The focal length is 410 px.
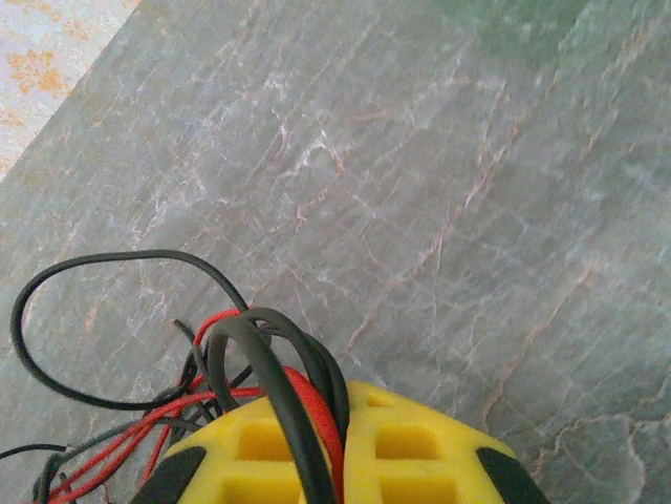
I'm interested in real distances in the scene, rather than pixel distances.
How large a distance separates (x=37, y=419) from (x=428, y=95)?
335 millimetres

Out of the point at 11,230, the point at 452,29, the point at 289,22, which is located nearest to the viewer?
the point at 452,29

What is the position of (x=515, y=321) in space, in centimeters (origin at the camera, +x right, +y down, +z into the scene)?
(5.7, 2.4, 13.2)

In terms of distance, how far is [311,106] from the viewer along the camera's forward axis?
223mm

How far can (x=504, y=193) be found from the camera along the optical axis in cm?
14.7

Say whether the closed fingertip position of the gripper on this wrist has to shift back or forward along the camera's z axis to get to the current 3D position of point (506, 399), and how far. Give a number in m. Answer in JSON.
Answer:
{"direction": "forward", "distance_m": 0.033}

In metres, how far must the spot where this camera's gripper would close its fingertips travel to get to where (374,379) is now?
0.06

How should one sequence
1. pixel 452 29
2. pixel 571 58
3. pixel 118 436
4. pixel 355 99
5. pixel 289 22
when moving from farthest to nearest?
pixel 289 22 → pixel 118 436 → pixel 355 99 → pixel 452 29 → pixel 571 58

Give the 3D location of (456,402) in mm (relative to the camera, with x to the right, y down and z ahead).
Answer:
(39, 51, 135)

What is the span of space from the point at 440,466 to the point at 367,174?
5.61 inches

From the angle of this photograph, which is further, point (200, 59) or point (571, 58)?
point (200, 59)

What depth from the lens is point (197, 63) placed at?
0.32 meters

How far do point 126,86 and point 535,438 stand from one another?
430 millimetres

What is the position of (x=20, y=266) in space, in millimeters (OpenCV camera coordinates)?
(-315, 17, 401)

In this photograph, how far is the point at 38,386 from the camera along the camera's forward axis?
0.30m

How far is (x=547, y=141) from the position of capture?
14.4 cm

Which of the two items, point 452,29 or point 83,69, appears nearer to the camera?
point 452,29

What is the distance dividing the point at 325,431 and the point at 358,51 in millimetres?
199

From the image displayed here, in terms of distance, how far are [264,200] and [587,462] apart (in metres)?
0.18

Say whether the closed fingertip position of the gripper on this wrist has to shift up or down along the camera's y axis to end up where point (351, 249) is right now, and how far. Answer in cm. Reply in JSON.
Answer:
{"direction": "up", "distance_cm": 3.5}

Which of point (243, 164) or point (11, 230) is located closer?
point (243, 164)

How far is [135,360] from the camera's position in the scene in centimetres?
24.3

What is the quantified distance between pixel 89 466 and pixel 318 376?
19.8cm

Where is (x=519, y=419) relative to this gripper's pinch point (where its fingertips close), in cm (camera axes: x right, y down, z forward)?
(5.4, 1.6, 2.9)

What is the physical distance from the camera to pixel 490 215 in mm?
148

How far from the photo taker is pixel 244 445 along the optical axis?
2.65 inches

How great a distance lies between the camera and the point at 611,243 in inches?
4.86
